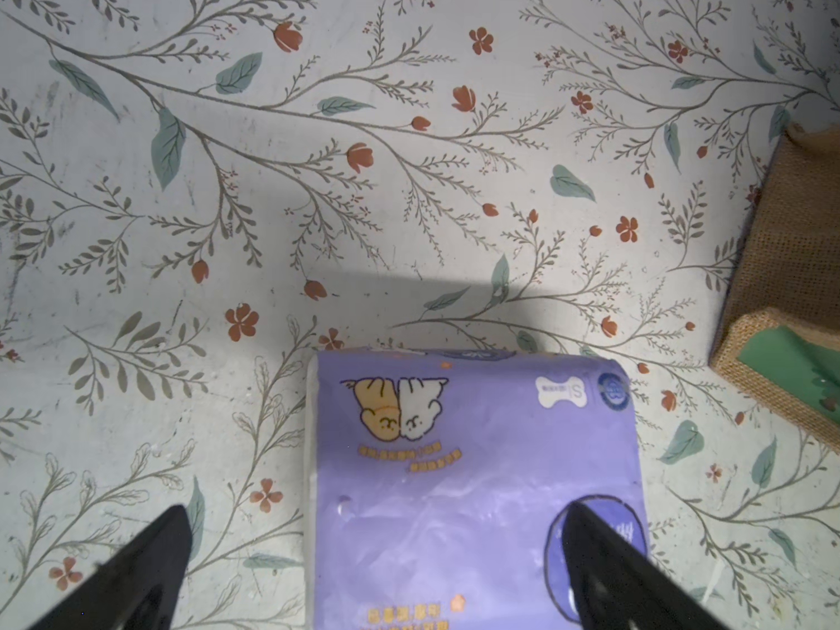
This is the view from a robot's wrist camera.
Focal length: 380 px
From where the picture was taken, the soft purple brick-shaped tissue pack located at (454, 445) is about 13.7 centimeters away.
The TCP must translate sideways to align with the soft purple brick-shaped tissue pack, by 2.9 centimeters right.
